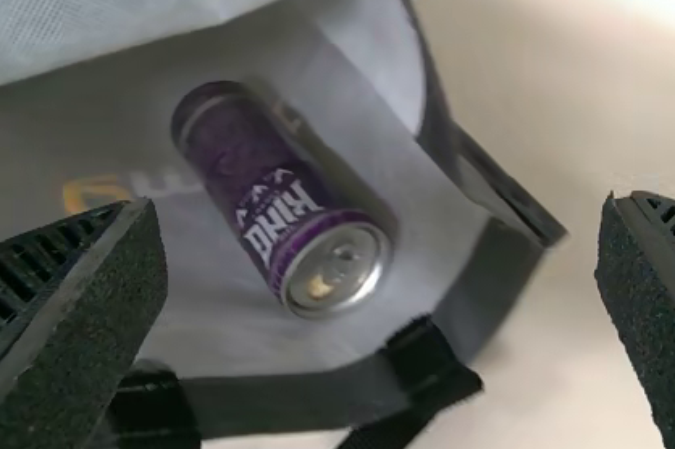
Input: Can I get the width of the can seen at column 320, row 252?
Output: The can seen at column 320, row 252: about 4.9 cm.
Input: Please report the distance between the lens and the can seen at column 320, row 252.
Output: Around 28.4 cm.
